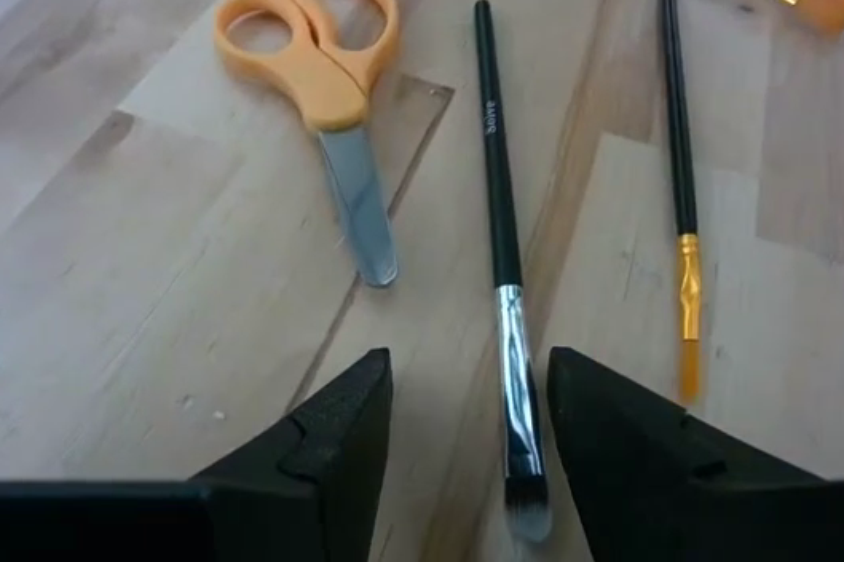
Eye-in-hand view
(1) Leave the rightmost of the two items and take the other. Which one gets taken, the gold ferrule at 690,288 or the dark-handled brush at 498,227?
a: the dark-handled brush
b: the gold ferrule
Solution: a
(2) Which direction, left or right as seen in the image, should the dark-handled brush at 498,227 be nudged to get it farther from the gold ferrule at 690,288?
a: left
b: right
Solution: a
